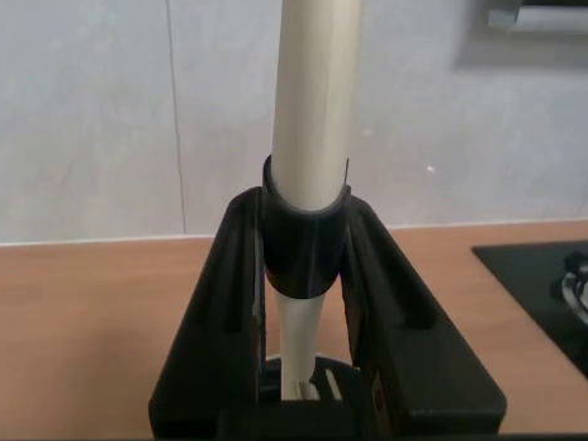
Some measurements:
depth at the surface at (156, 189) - 687 mm
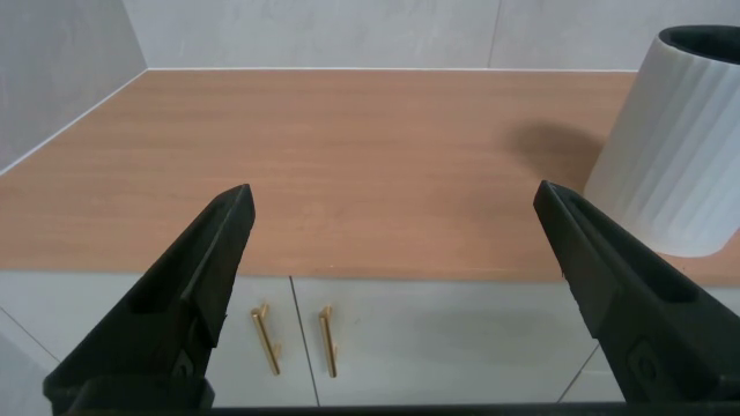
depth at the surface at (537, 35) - 806 mm
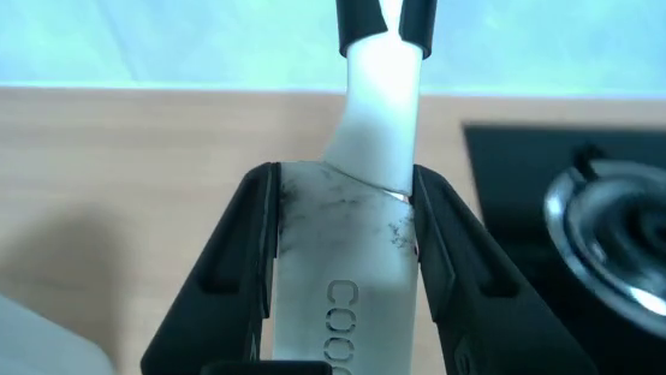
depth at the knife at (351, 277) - 120 mm
